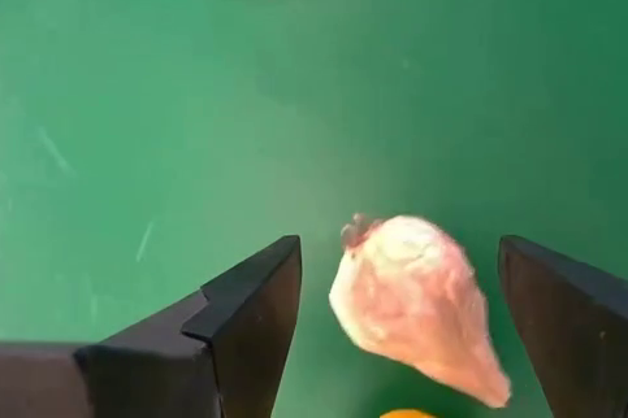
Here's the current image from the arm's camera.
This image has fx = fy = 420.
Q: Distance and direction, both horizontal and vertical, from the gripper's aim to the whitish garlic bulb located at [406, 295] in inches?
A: right: 0.0 inches / down: 0.2 inches
